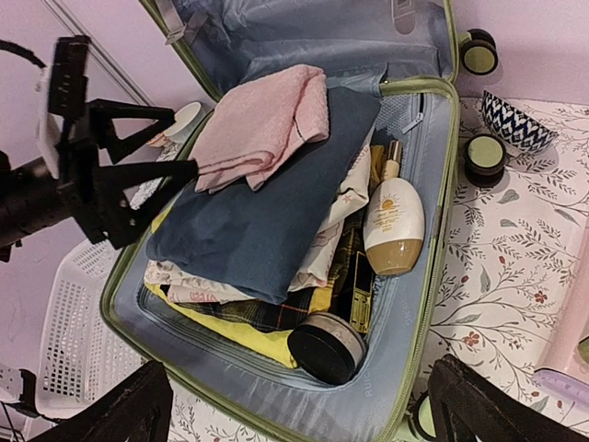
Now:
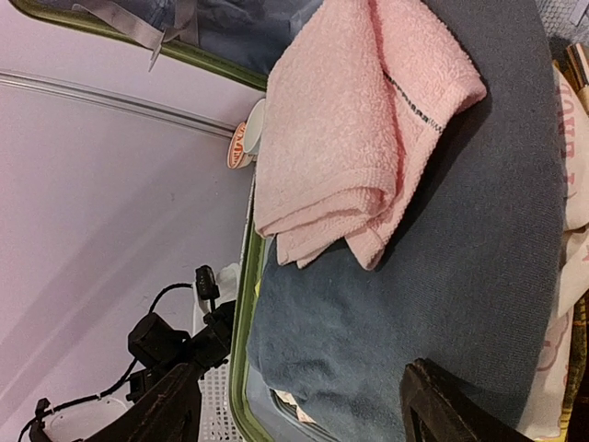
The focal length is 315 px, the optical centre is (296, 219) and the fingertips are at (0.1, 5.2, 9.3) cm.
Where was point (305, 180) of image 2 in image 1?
[235, 146]
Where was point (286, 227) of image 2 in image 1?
[211, 170]
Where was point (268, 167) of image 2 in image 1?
[210, 139]
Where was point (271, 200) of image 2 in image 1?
[206, 155]
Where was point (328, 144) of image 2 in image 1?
[256, 133]
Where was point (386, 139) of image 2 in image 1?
[282, 138]
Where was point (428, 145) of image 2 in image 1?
[297, 144]
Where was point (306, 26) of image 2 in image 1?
[268, 77]
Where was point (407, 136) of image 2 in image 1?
[291, 140]
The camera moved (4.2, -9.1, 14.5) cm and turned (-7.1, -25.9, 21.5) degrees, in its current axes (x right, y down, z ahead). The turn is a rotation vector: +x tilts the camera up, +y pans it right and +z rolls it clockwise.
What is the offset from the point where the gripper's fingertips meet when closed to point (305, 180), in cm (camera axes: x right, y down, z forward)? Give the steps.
Match in image 1: (235, 146)
Lens distortion: small
With the camera's turn undone = (235, 146) rotated by (7.1, 25.9, -21.5) degrees = (346, 106)
Disparity in y = 106 − 180 = -74 px
Pixels from centre = 106 − 219 = -113 px
Depth = (focal length × move down − pixels from centre × move ahead) ÷ disparity = (315 × (-9.1) − (-113) × 14.5) ÷ (-74) = (-2866.5 − (-1638.5)) ÷ (-74) = -1228 ÷ (-74) = 16.6 cm
Right of the camera = (x − centre x) × depth ÷ focal length = (305 − 296) × 16.6 ÷ 315 = 0.5 cm
Down from the camera = (y − centre y) × depth ÷ focal length = (180 − 219) × 16.6 ÷ 315 = -2.1 cm
Offset = (right, down, depth) − fingertips = (0.5, -2.1, 16.6) − (0.1, 5.2, 9.3) = (0.4, -7.3, 7.3) cm
Would the fingertips close on that exact spot? no
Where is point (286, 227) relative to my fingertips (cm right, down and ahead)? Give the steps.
Match in image 1: (211, 170)
Lens distortion: small
With the camera's turn undone = (211, 170) rotated by (7.1, 25.9, -21.5) degrees = (333, 139)
Disparity in y = 139 − 227 = -88 px
Pixels from centre = 139 − 219 = -80 px
Depth = (focal length × move down − pixels from centre × move ahead) ÷ disparity = (315 × (-9.1) − (-80) × 14.5) ÷ (-88) = (-2866.5 − (-1160)) ÷ (-88) = -1706.5 ÷ (-88) = 19.4 cm
Right of the camera = (x − centre x) × depth ÷ focal length = (286 − 296) × 19.4 ÷ 315 = -0.6 cm
Down from the camera = (y − centre y) × depth ÷ focal length = (227 − 219) × 19.4 ÷ 315 = 0.5 cm
Offset = (right, down, depth) − fingertips = (-0.6, 0.5, 19.4) − (0.1, 5.2, 9.3) = (-0.7, -4.7, 10.1) cm
Would the fingertips close on that exact spot? no
